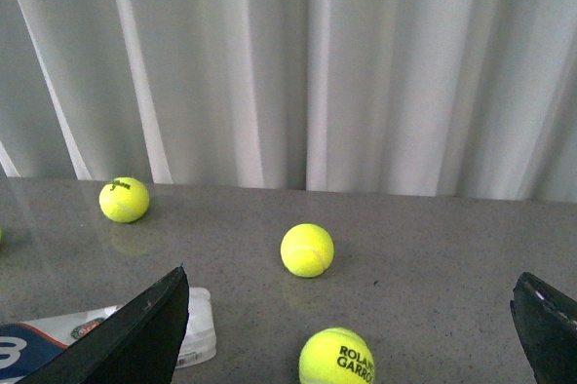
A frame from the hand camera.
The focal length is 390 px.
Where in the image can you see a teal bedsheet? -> No teal bedsheet in view.
